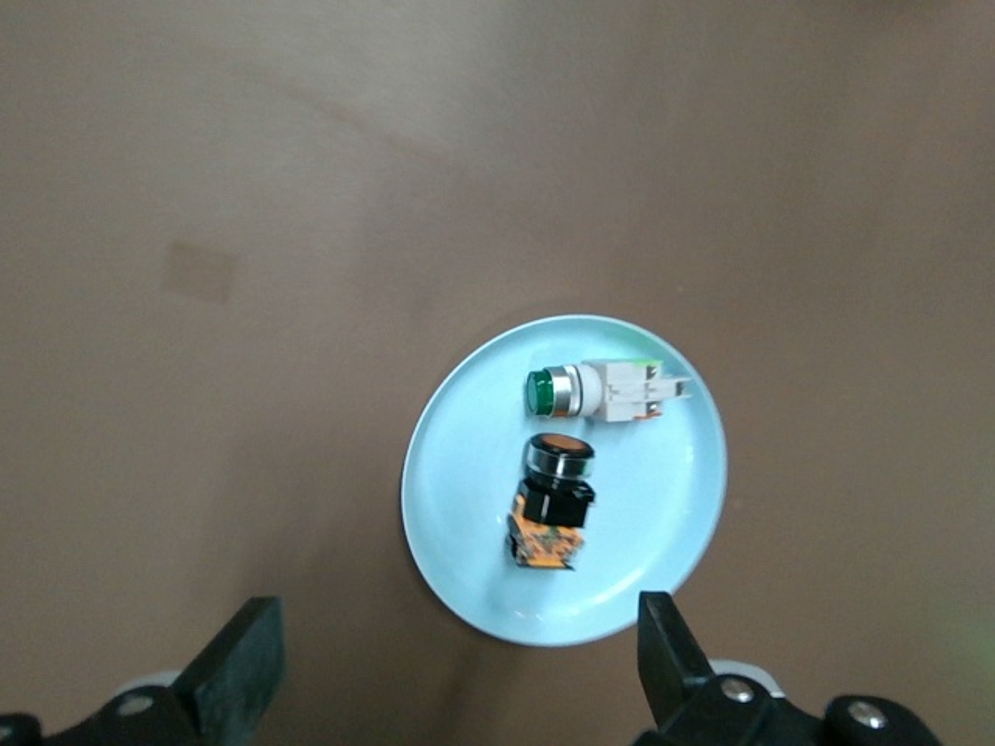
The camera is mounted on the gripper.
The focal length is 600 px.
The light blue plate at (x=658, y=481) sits 351 millimetres from the camera.
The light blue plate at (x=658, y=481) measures 182 millimetres across.
